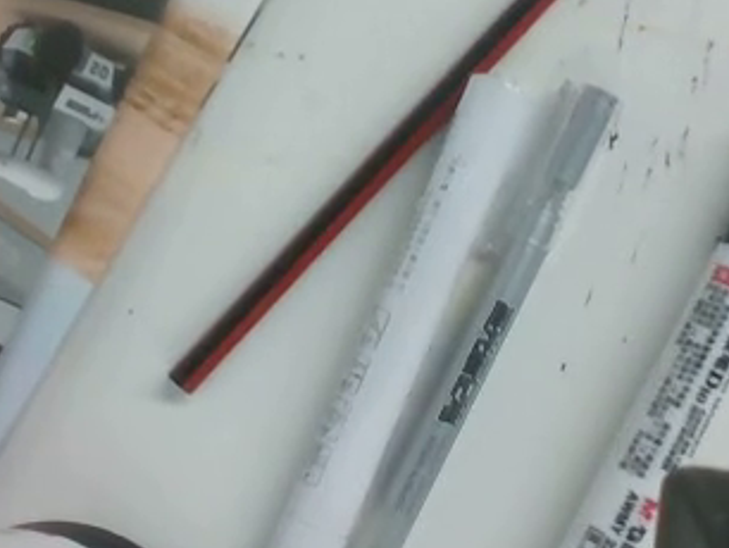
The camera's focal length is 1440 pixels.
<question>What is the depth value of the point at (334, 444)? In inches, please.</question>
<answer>around 11.6 inches</answer>
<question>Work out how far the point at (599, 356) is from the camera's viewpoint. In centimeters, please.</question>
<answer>around 29.2 centimeters</answer>
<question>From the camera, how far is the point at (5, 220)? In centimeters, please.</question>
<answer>around 30.6 centimeters</answer>
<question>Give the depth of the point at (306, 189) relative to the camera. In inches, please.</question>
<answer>around 12.0 inches</answer>
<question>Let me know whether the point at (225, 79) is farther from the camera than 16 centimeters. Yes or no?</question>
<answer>yes</answer>
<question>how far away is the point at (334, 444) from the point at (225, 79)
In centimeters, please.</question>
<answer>around 8.2 centimeters</answer>
